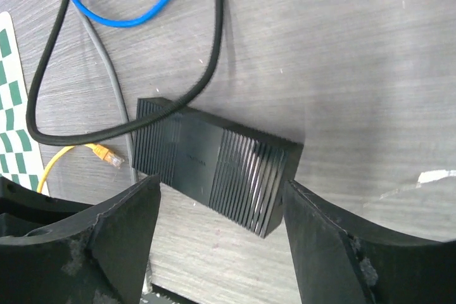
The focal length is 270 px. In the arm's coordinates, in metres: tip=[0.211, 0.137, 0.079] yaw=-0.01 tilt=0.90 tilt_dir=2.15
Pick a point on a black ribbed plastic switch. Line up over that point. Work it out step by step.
Black ribbed plastic switch: pixel (225, 163)
Going straight down, the gripper lands at: (255, 169)
Error right in the picture ≈ -0.024 m
Error up in the picture ≈ 0.002 m
Picture right, in the arm's axes = (cos(yaw), sin(yaw)) = (cos(-0.01), sin(-0.01)) = (1.000, -0.010)
Picture up, in the arm's axes = (-sin(yaw), cos(yaw)) = (0.010, 1.000)
Move = error right * picture right + error up * picture up = -0.024 * (1.000, -0.010) + 0.002 * (0.010, 1.000) = (-0.024, 0.002) m
Goal = tip + move = (0.211, 0.137) + (-0.024, 0.002) = (0.187, 0.139) m
Length of the move = sqrt((-0.024)^2 + 0.002^2) = 0.024 m
Lined up to begin with (within 0.02 m)? 0.024 >= 0.02, so no
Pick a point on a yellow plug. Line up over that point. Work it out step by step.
Yellow plug: pixel (105, 154)
Going straight down, the gripper lands at: (255, 169)
Error right in the picture ≈ -0.193 m
Error up in the picture ≈ -0.012 m (measured in the arm's xy plane; from this camera angle, the point appears above the landing spot)
Picture right, in the arm's axes = (cos(yaw), sin(yaw)) = (cos(-0.01), sin(-0.01)) = (1.000, -0.010)
Picture up, in the arm's axes = (-sin(yaw), cos(yaw)) = (0.010, 1.000)
Move = error right * picture right + error up * picture up = -0.193 * (1.000, -0.010) + (-0.012) * (0.010, 1.000) = (-0.193, -0.010) m
Goal = tip + move = (0.211, 0.137) + (-0.193, -0.010) = (0.018, 0.127) m
Length of the move = sqrt((-0.193)^2 + (-0.010)^2) = 0.193 m
Lined up to begin with (within 0.02 m)? 0.193 >= 0.02, so no
